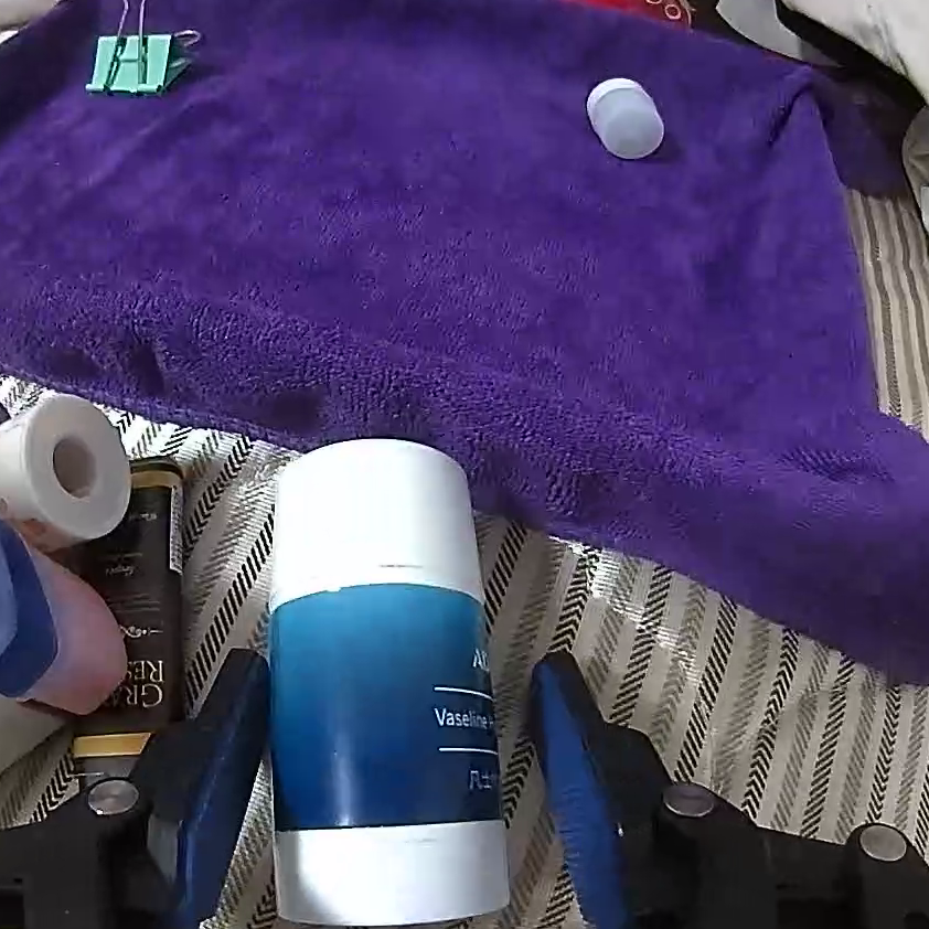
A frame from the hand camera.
### For a person standing where the camera is and facing the same way, which hand, right or left, is nearer to the green binder clip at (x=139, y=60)?
left

### Does a rightward nudge carry the green binder clip toward the centre or away from the centre of the image?
toward the centre

### If the two were slid sideways, each keeping its distance from the camera, until they overlapped in the picture, which of the green binder clip or the white-capped blue cylindrical bottle at (x=384, y=727) would be partly hidden?
the green binder clip

